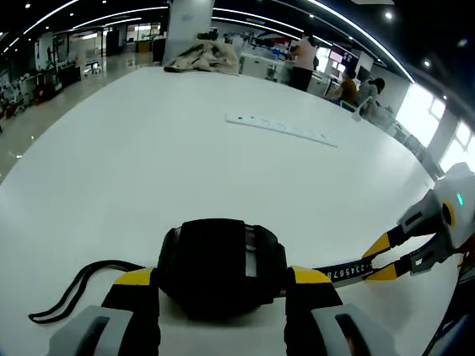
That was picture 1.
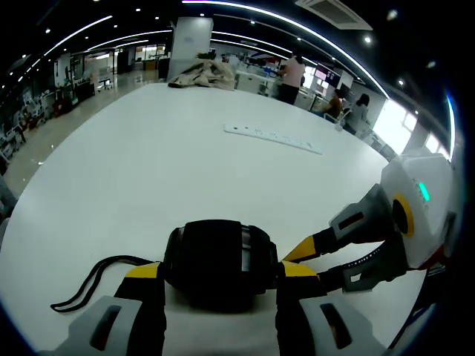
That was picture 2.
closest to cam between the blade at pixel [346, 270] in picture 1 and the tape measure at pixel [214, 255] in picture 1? the tape measure
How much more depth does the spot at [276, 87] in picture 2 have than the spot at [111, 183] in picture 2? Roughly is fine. approx. 88 in
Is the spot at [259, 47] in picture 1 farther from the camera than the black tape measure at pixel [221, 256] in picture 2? yes
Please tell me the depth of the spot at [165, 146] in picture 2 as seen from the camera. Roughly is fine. approx. 11 in
